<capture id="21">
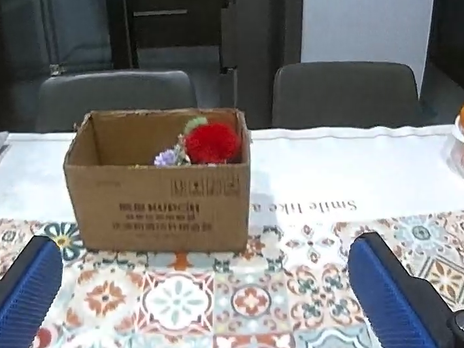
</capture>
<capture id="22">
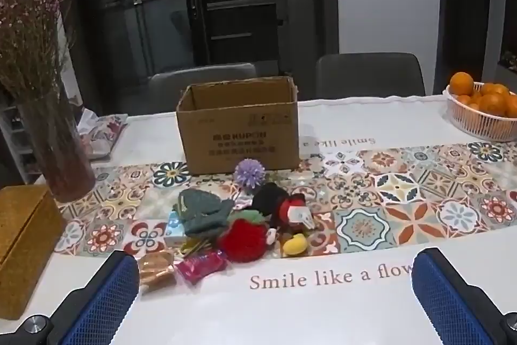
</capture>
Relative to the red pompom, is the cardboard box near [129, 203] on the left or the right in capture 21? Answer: Left
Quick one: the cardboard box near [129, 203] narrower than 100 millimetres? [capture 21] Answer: No
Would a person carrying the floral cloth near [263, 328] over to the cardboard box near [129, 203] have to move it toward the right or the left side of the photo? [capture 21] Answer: Left
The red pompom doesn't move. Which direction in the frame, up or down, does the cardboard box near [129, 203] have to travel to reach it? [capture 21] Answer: Up
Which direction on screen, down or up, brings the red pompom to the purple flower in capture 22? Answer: Up
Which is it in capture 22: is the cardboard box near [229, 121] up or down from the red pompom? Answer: Up
